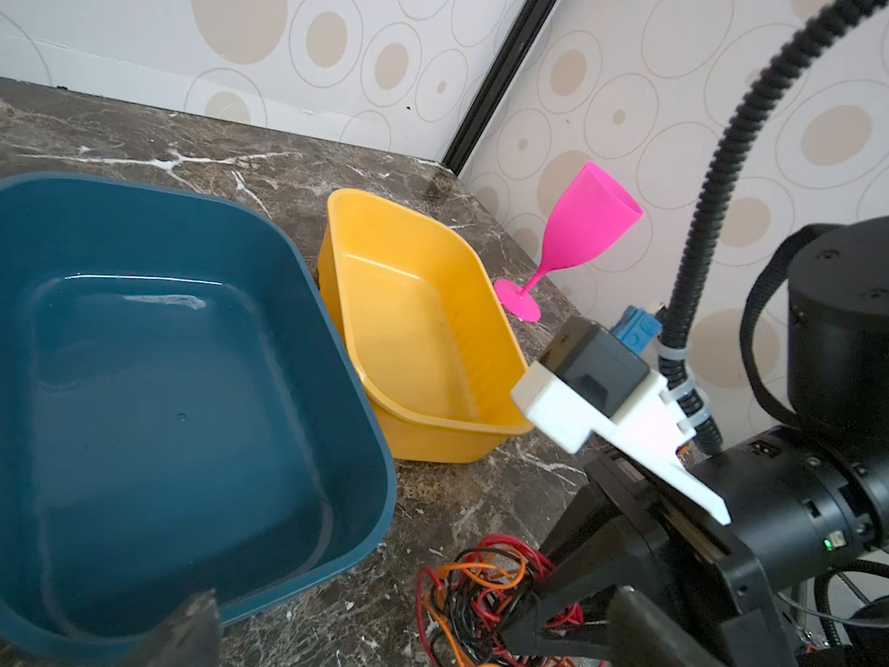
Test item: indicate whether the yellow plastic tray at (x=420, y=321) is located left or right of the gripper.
right
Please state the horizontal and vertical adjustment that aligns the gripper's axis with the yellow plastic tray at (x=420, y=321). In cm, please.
right by 1.2 cm, down by 5.7 cm
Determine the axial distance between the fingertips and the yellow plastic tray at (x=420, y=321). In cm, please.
33.8 cm
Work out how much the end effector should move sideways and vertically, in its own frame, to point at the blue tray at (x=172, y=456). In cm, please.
left by 13.1 cm, down by 5.5 cm
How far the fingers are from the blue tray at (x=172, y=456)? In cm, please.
19.3 cm
